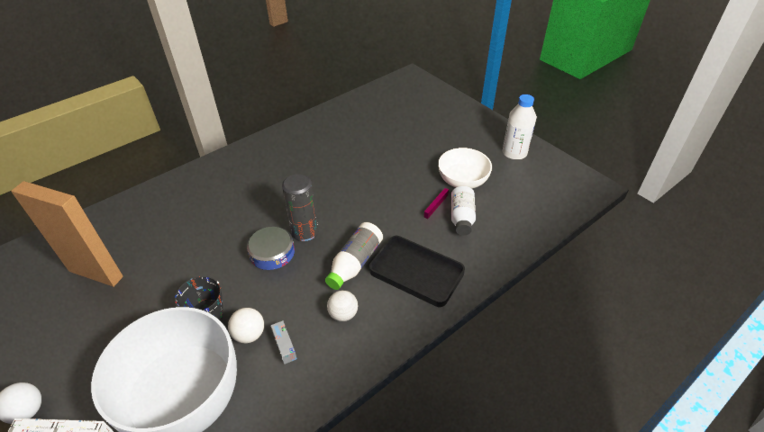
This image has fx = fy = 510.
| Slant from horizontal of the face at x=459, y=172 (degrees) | 0 |
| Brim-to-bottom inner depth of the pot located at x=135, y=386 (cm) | 8.3 |
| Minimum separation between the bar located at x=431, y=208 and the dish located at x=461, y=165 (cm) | 1.4 |
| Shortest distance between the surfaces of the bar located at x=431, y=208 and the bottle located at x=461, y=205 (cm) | 1.4 |
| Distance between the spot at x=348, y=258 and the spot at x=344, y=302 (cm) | 9.3 |
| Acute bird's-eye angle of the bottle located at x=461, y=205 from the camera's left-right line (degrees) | 85 |
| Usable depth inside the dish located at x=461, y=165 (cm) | 3.2 |
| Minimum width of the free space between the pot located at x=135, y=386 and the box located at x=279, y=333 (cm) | 6.6 |
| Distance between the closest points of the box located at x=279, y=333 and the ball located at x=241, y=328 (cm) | 1.0 |
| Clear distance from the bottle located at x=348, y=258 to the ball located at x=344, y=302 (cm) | 1.5 |
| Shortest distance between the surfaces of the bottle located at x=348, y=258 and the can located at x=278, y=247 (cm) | 8.5 |
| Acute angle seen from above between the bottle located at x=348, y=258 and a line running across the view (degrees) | 61 |
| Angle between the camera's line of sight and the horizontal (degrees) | 46 |
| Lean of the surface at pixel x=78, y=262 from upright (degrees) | 0 |
